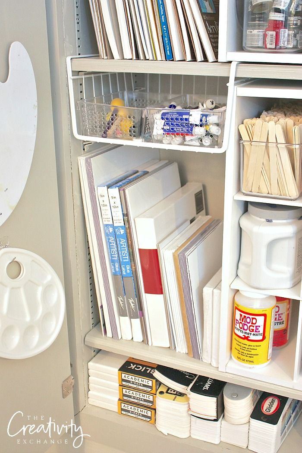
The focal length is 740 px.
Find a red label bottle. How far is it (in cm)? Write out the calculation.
Position in the image: (275, 30)
Edge pixels: (274, 48), (278, 7)
Size in pixels = √((278 − 274)² + (48 − 7)²) = 41 px
Physical size ≈ 8.0 cm
Depth = focal length × physical size / size in pixels = 740 × 8.0 / 41 = 144.4 cm
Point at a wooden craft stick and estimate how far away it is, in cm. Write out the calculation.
Position in the image: (285, 163)
Edge pixels: (276, 124), (294, 196)
Size in pixels = √((294 − 276)² + (196 − 124)²) = 74 px
Physical size ≈ 15.0 cm
Depth = focal length × physical size / size in pixels = 740 × 15.0 / 74 = 150.0 cm
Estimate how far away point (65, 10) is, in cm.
161.1
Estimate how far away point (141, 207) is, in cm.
175.7
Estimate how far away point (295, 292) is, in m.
1.605
